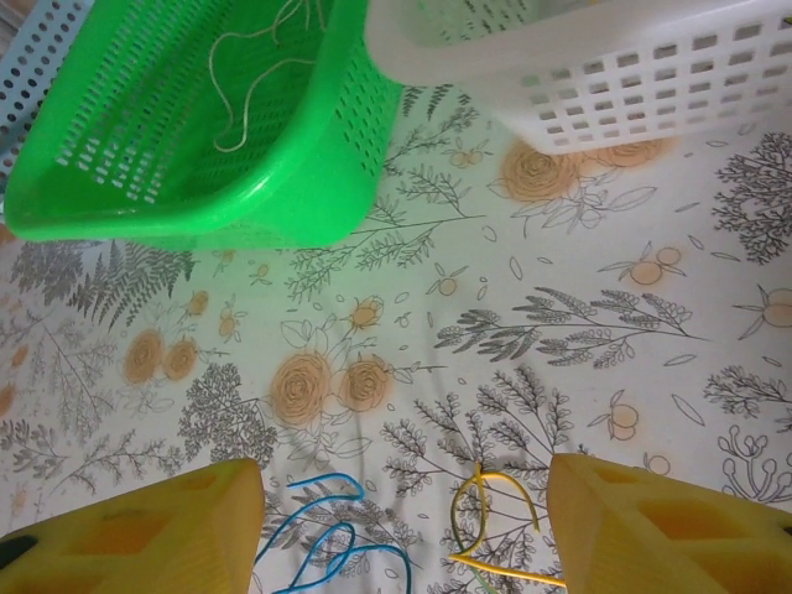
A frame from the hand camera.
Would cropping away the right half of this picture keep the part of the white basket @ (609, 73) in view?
No.
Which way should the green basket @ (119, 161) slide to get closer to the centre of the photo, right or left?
Right.
